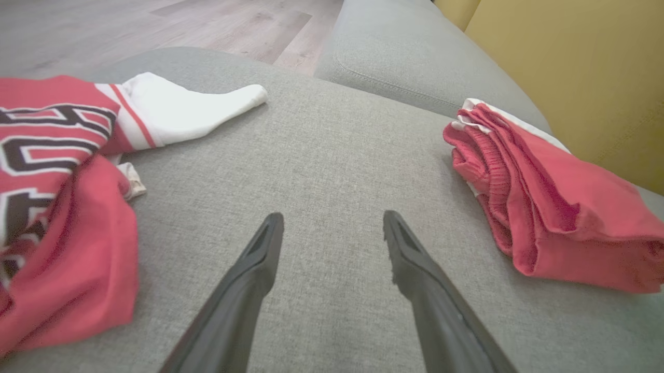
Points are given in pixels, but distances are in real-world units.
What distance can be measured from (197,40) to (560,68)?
1.41 m

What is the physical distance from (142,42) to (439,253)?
1414 mm

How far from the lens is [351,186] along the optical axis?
0.20 meters

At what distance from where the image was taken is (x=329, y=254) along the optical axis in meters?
0.15

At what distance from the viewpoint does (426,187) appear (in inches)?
8.46

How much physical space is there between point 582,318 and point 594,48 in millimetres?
733

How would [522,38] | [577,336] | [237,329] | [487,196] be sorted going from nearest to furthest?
[237,329] → [577,336] → [487,196] → [522,38]

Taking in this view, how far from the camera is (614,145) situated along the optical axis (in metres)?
0.49

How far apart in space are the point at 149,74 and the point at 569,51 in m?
0.92

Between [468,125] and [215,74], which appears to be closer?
[468,125]

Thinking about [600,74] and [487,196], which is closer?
[487,196]

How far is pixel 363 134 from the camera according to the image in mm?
251

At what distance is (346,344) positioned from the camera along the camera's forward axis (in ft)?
0.41

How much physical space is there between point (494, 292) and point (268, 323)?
0.14m

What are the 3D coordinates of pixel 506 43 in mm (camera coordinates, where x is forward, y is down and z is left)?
(892, -563, -635)

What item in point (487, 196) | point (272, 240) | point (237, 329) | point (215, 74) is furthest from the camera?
point (215, 74)

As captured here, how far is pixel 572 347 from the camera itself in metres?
0.15

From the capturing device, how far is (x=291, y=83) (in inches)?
12.01

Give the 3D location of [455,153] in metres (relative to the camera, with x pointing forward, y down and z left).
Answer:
(0.222, -0.039, -0.108)

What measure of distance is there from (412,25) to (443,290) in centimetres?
90.7

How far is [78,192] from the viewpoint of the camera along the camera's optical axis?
11.0 cm

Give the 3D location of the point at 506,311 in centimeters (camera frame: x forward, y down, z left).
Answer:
(15.6, 7.2, -11.0)

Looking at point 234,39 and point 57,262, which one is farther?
point 234,39
